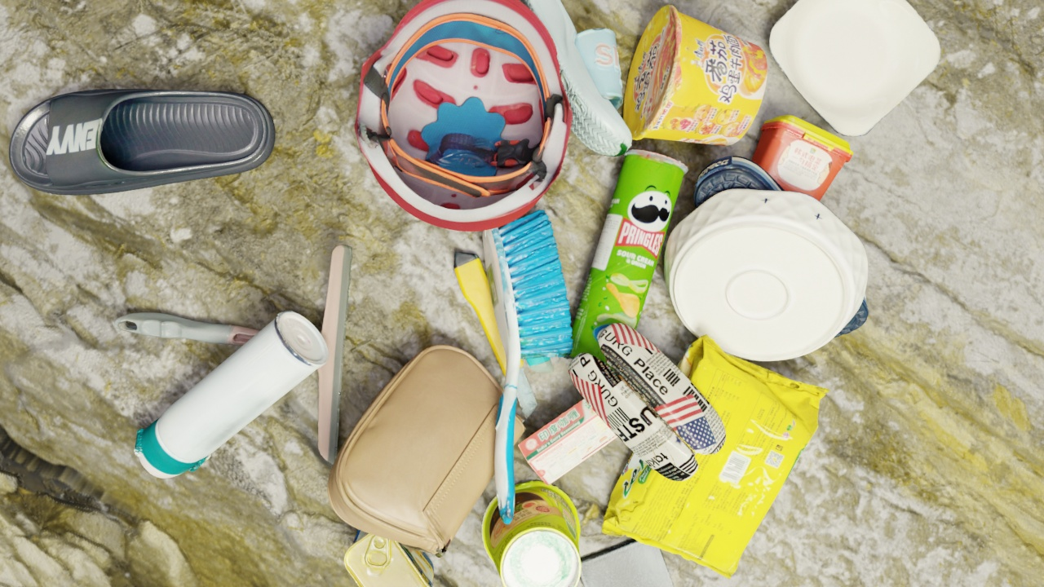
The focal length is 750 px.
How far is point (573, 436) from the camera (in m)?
0.797
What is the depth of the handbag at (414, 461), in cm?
76.6
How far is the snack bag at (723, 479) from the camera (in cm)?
80.3
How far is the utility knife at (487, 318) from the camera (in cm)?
83.1
